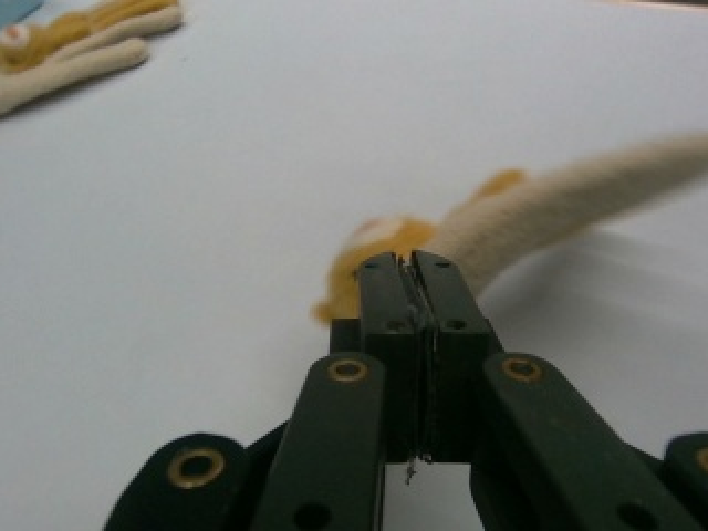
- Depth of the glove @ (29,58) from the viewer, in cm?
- That's 33 centimeters.
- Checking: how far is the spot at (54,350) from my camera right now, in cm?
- Depth: 22 centimeters.
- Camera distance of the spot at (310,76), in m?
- 0.31 meters from the camera.
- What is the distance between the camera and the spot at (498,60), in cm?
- The depth is 29 centimeters.
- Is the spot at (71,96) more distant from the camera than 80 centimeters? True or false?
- false
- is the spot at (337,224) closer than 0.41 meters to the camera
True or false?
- true
